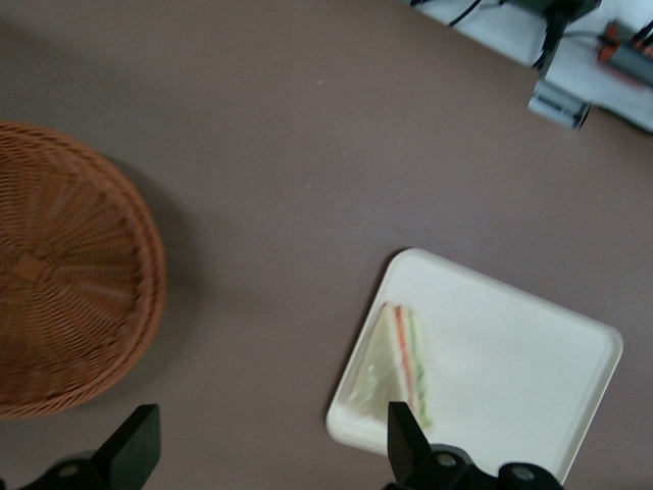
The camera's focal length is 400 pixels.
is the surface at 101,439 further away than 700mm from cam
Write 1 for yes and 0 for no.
0
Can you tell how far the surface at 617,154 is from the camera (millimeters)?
534
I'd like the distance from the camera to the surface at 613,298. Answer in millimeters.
561
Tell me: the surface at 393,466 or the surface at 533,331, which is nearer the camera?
surface at 393,466
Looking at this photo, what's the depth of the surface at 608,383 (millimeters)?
574
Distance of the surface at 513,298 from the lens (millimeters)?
535
